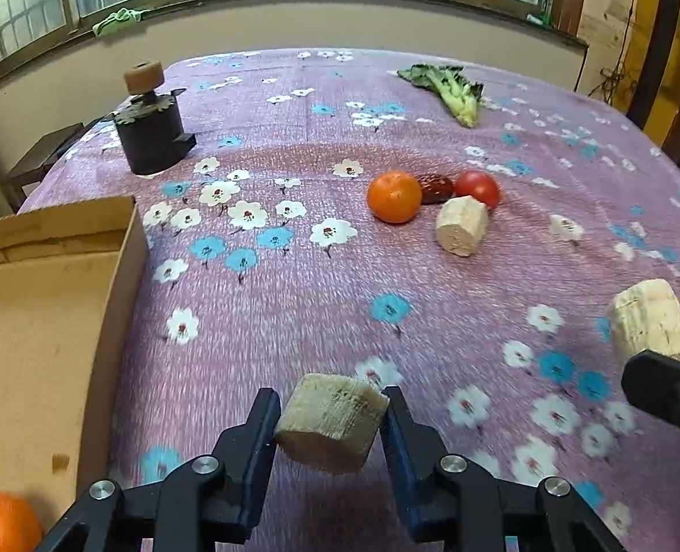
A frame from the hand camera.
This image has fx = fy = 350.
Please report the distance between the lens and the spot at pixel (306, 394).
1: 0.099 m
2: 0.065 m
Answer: 1
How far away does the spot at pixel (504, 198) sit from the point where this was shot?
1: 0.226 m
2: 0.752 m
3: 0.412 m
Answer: 1
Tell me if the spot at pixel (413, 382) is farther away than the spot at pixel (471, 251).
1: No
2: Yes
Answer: 1
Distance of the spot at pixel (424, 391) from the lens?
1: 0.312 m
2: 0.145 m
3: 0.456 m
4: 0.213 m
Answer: 2
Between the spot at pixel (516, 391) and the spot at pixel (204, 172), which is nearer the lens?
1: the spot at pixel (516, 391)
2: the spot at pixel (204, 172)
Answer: 1
